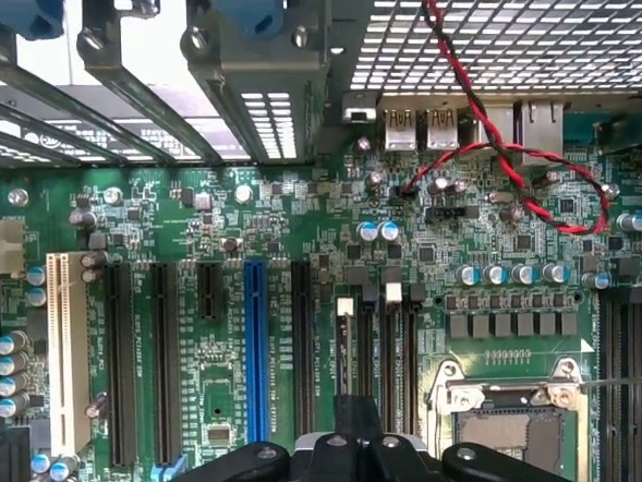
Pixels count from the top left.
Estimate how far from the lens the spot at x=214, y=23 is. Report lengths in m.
0.082 meters.
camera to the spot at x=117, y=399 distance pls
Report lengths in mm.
It's about 187 millimeters away.
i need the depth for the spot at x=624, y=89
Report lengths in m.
0.163 meters.
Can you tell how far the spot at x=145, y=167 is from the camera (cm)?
It's 19.3 centimeters away.
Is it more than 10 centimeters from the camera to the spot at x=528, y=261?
yes
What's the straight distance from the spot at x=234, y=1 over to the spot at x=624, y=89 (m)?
0.158 meters
